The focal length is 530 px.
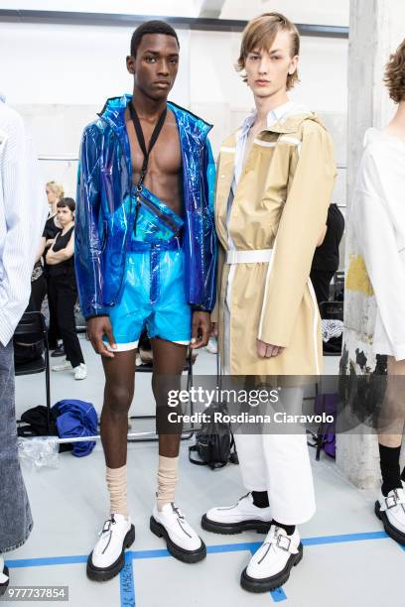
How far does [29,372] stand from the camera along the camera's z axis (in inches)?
122

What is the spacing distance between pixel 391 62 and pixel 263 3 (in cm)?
569

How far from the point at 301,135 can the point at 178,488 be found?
68.0 inches

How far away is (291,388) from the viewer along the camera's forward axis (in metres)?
1.81

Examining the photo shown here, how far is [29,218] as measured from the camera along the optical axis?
1.51 meters

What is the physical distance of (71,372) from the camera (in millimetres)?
4961

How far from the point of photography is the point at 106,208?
6.11ft

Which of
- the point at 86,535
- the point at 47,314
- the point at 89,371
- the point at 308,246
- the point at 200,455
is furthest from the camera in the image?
the point at 47,314

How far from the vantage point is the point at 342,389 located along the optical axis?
106 inches

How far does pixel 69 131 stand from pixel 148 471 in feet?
18.7

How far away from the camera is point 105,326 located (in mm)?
1870

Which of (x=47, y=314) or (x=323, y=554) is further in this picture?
(x=47, y=314)

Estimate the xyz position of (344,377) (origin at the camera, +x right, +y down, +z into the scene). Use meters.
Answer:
(0.71, 0.37, 2.65)

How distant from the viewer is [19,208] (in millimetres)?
1481

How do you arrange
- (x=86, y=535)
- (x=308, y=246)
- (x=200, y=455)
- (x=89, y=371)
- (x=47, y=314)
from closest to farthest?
(x=308, y=246) → (x=86, y=535) → (x=200, y=455) → (x=89, y=371) → (x=47, y=314)

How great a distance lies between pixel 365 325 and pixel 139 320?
1106 millimetres

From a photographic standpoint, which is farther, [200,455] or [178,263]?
[200,455]

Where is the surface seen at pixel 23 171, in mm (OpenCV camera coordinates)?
(-498, -368, 1482)

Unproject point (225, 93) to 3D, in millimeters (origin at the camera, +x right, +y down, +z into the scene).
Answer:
(326, -2930, 7449)

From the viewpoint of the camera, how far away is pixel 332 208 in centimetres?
492

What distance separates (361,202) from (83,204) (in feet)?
3.30

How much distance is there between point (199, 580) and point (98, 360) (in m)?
3.76

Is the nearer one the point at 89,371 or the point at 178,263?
the point at 178,263
